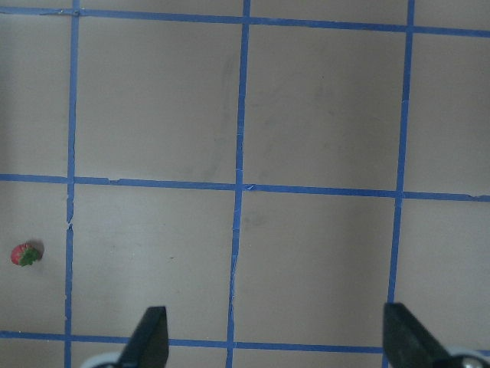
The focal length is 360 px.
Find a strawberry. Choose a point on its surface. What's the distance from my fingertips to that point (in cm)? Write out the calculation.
Where the fingertips would meet: pixel (273, 313), depth ≈ 16.0 cm
Strawberry: pixel (24, 254), depth ≈ 49.8 cm
Ahead = object depth - fingertip depth = 49.8 - 16.0 = 33.8 cm
Right of the fingertips ≈ -32.3 cm
Down from the fingertips ≈ 4.0 cm
Straight-line distance = √(ahead² + right² + down²) = √(33.8² + (-32.3)² + 4.0²) = 46.9 cm
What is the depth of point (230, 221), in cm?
52.3
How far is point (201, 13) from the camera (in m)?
0.50
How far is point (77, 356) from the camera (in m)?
0.53
